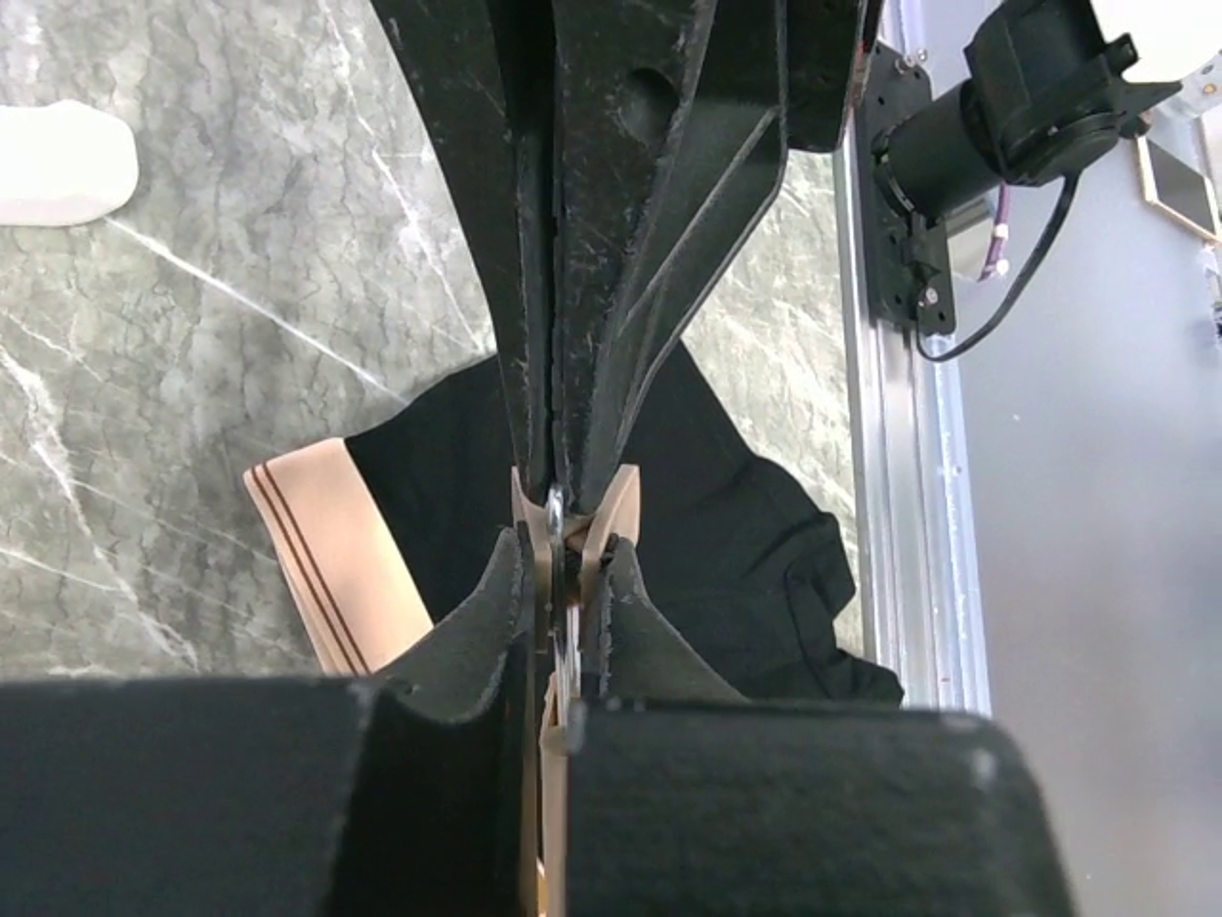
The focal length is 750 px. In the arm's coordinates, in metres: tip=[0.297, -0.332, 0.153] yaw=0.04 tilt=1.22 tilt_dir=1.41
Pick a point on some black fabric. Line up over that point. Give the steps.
Black fabric: pixel (745, 564)
Going straight down, the gripper lands at: (407, 606)
Gap right in the picture ≈ 0.151 m
Gap up in the picture ≈ 0.028 m
Picture right, in the arm's axes = (cos(yaw), sin(yaw)) = (cos(0.04), sin(0.04)) = (0.999, 0.040)
Picture up, in the arm's axes = (-sin(yaw), cos(yaw)) = (-0.040, 0.999)
Move = gap right * picture right + gap up * picture up = 0.151 * (0.999, 0.040) + 0.028 * (-0.040, 0.999) = (0.150, 0.034) m
Goal = tip + move = (0.297, -0.332) + (0.150, 0.034) = (0.447, -0.298) m
Length of the move = sqrt(0.150^2 + 0.034^2) = 0.154 m
Lined up to begin with (within 0.02 m)? 0.154 >= 0.02, so no
